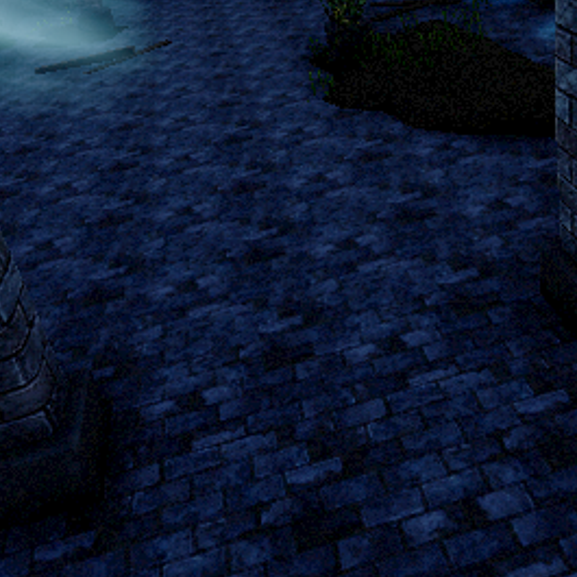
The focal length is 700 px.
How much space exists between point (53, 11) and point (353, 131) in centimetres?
1496

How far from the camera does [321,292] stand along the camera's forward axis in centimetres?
595

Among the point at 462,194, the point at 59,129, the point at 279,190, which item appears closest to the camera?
the point at 462,194

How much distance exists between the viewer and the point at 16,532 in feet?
15.2

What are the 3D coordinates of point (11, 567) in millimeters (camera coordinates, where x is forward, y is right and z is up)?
(4447, -1556, -1537)

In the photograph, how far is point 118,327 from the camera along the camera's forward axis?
6.17m

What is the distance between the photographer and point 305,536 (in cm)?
414

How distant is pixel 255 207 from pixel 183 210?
0.85 m

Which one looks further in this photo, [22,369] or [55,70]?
[55,70]

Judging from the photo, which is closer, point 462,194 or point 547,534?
point 547,534

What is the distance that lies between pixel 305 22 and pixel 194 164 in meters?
6.42

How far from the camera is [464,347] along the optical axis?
5.04m

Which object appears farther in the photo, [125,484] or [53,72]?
[53,72]

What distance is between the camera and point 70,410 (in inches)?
182

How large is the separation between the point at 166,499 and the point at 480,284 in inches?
110

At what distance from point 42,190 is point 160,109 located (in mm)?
2574

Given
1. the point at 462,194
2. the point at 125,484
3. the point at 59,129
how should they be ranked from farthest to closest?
the point at 59,129
the point at 462,194
the point at 125,484

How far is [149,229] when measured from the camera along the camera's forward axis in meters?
7.52

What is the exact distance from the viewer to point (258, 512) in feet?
14.2

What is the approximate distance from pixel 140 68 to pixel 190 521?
1044cm

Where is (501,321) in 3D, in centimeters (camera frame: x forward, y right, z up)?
(518, 160, -22)

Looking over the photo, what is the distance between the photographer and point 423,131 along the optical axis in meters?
8.17

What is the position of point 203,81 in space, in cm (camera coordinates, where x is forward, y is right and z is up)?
(1153, -142, 355)
